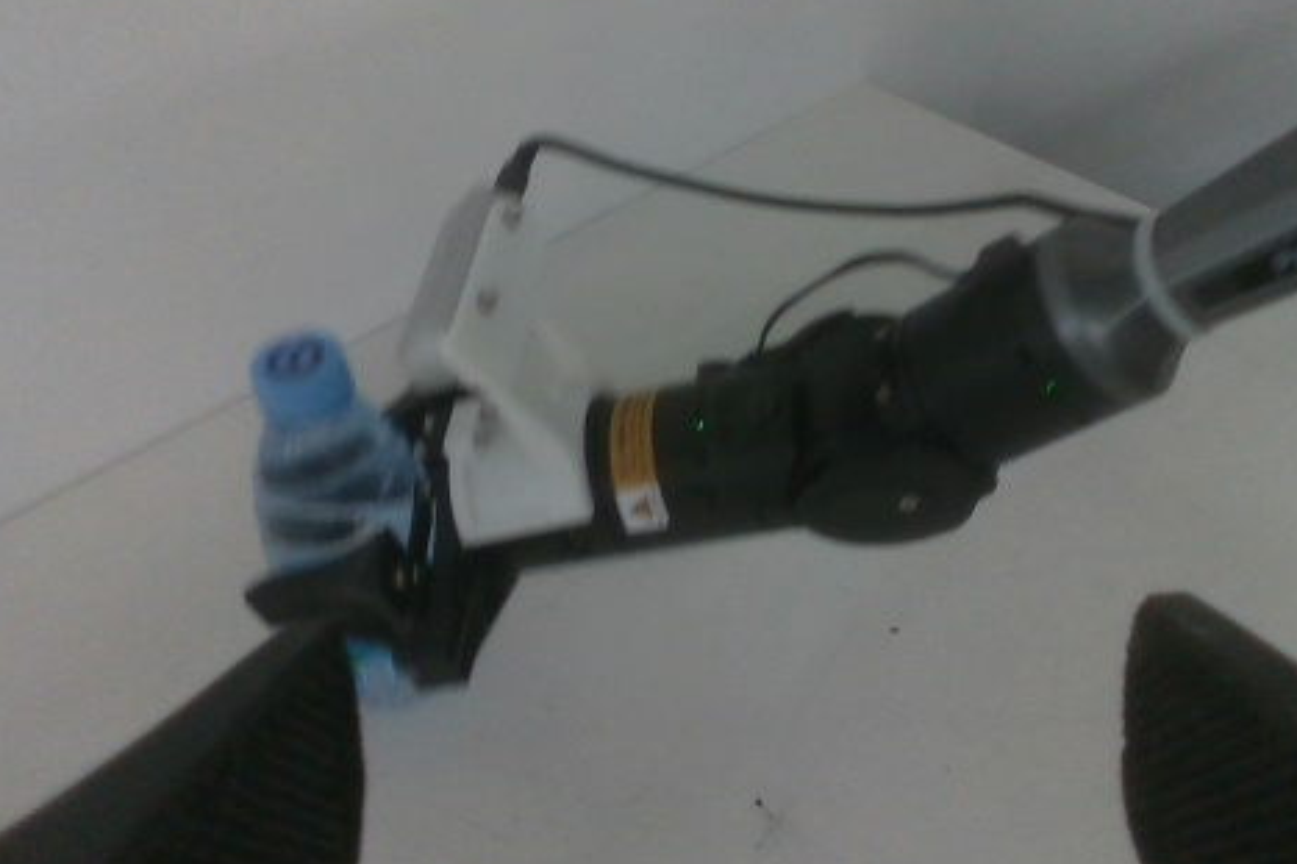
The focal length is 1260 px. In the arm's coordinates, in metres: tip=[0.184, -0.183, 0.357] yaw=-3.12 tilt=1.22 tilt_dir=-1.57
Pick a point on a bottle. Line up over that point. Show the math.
Bottle: pixel (329, 493)
Going straight down, the gripper lands: below the image
Error right in the image ~ -0.124 m
Error up in the image ~ 0.228 m
Image right, in the arm's axes = (cos(yaw), sin(yaw)) = (cos(-3.12), sin(-3.12)) = (-1.000, -0.022)
Image up, in the arm's axes = (-sin(yaw), cos(yaw)) = (0.022, -1.000)
Move = error right * image right + error up * image up = -0.124 * (-1.000, -0.022) + 0.228 * (0.022, -1.000) = (0.129, -0.225) m
New position = tip + move = (0.184, -0.183) + (0.129, -0.225) = (0.313, -0.408) m
Length of the move = sqrt(0.129**2 + (-0.225)**2) = 0.259 m
Lined up already (within 0.02 m)? 0.259 >= 0.02, so no
